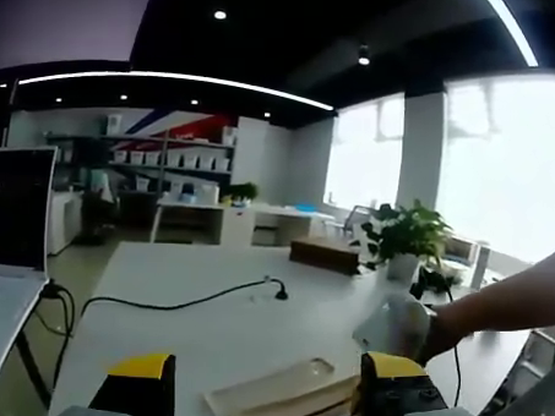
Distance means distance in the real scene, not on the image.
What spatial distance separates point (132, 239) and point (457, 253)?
463.5cm

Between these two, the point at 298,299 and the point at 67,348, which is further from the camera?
the point at 298,299

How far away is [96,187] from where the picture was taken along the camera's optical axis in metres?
3.402

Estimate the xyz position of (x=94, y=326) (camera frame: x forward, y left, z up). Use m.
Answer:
(0.404, 0.389, -0.236)

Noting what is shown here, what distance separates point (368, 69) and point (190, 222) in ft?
13.438

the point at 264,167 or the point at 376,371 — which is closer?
the point at 376,371

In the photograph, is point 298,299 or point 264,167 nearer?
point 298,299

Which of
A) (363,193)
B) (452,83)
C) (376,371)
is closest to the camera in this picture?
(376,371)

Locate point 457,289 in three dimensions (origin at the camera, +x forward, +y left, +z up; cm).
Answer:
(97.2, -86.4, -36.1)

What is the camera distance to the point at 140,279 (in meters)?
0.693

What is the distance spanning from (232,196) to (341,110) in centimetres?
274.4

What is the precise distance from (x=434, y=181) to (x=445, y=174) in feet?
0.556

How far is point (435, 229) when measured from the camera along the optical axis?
97.2 cm

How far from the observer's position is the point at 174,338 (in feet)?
1.455

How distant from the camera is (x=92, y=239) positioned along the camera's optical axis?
3.614 metres

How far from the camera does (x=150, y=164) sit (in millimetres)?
5105

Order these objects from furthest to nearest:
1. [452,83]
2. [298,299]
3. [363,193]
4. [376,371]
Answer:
[363,193]
[452,83]
[298,299]
[376,371]

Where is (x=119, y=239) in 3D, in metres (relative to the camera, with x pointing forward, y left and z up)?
(3.899, 2.756, -0.475)

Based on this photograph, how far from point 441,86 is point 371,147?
5.264 ft

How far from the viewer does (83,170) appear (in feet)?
10.427

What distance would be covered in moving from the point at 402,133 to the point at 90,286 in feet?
13.704

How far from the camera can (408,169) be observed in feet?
9.905

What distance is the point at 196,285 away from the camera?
0.729 m
